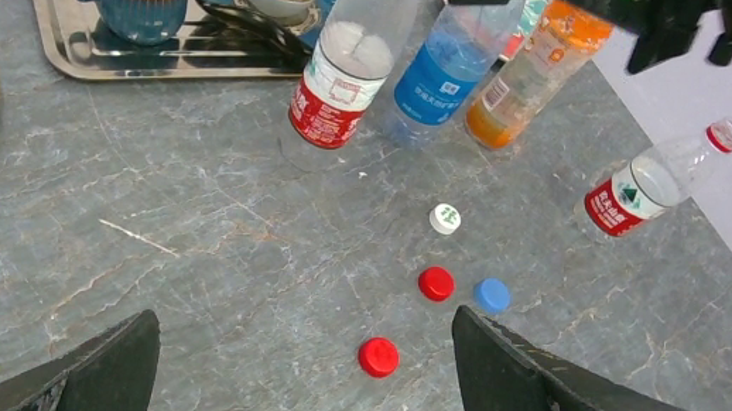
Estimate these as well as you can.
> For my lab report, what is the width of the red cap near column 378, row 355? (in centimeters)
3.2
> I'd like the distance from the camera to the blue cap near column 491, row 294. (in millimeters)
518
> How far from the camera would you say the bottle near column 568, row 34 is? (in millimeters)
512
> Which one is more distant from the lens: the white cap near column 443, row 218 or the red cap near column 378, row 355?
white cap
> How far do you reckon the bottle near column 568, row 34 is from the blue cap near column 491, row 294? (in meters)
0.253
